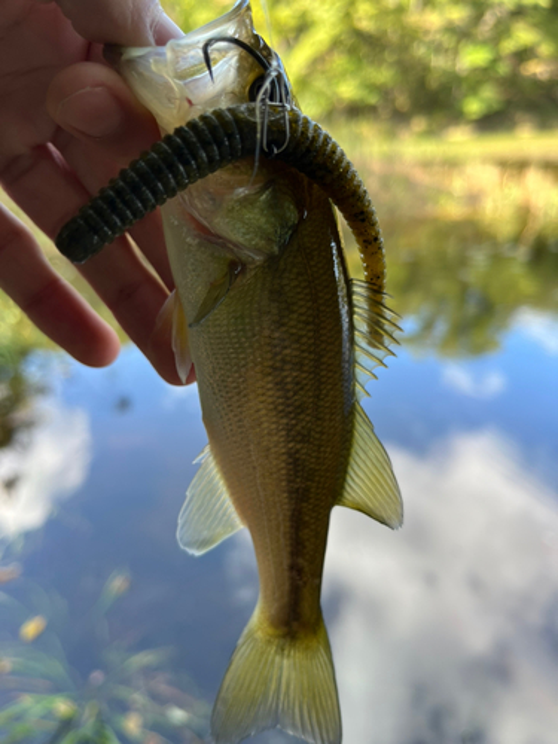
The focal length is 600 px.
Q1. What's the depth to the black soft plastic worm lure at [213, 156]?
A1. 15.2cm

